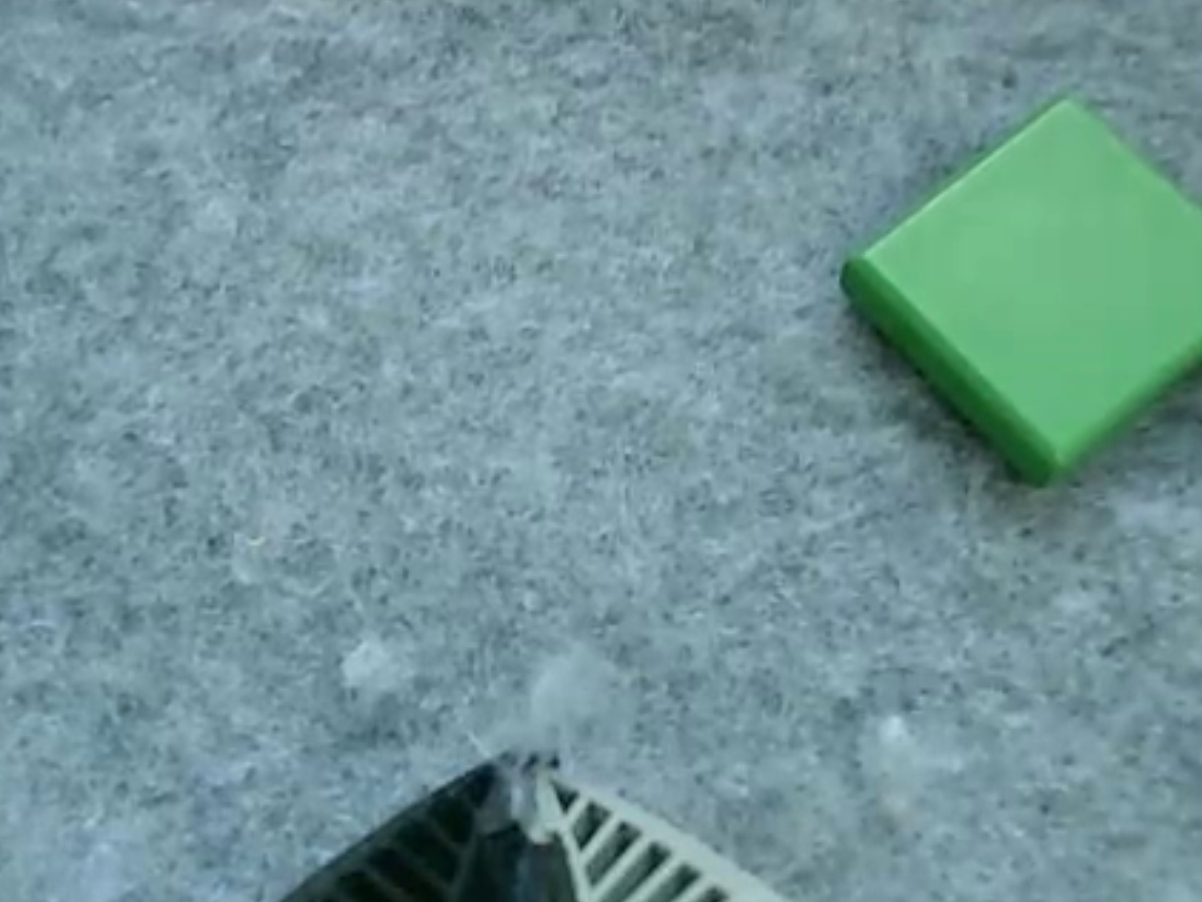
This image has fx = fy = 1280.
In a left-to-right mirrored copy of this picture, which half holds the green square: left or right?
left
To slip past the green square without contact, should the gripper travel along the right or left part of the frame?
left
